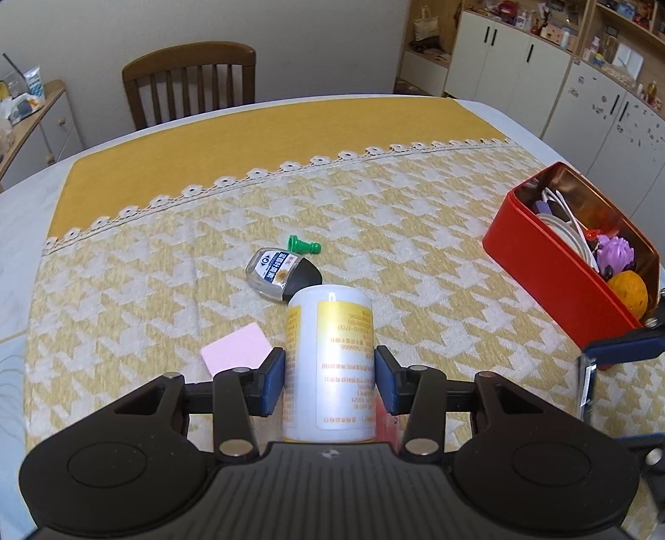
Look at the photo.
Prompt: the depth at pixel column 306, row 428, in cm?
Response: approximately 11.1 cm

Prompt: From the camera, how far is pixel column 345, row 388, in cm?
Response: approximately 12.3 cm

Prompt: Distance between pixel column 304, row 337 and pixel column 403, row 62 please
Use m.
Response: approximately 3.245 m

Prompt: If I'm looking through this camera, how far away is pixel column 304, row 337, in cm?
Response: approximately 13.9 cm

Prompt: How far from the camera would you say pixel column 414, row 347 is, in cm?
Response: approximately 20.7 cm

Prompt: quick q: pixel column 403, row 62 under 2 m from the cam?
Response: no

